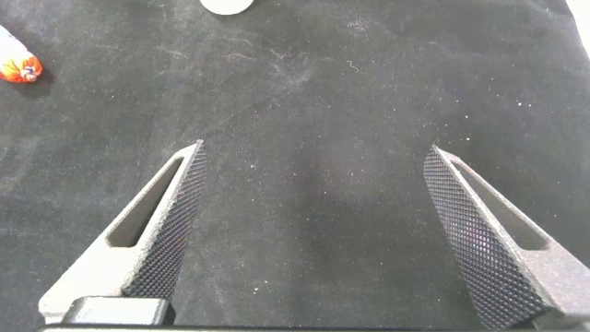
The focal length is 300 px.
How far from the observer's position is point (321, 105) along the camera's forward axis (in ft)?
1.093

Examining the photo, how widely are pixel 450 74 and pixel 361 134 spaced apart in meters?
0.115

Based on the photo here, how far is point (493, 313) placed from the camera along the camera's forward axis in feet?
0.282

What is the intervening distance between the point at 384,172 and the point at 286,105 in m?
0.131

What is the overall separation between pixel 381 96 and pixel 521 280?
0.272m

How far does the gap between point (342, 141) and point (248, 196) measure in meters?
0.113

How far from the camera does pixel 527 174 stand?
0.868 ft

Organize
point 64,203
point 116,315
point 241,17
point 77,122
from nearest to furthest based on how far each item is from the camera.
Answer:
point 116,315 < point 64,203 < point 77,122 < point 241,17

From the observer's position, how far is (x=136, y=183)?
0.312m

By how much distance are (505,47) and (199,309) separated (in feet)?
1.337

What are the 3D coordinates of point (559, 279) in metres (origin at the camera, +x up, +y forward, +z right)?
(-0.027, 0.073, 0.066)

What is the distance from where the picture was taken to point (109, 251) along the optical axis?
8.1cm

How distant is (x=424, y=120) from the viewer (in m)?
0.304

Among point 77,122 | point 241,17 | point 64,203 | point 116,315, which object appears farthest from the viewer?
point 241,17

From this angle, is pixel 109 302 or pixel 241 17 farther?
pixel 241 17

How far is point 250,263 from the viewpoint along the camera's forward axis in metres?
0.287

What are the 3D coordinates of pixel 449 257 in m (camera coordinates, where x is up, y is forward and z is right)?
(-0.076, 0.254, 0.134)

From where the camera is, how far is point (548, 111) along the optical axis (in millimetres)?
281

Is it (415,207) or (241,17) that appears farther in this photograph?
(241,17)

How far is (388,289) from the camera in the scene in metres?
0.256

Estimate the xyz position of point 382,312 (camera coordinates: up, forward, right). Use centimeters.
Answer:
(-12.1, 25.1, 7.5)

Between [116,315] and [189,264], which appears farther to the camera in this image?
[189,264]

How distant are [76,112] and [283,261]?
11.87 inches
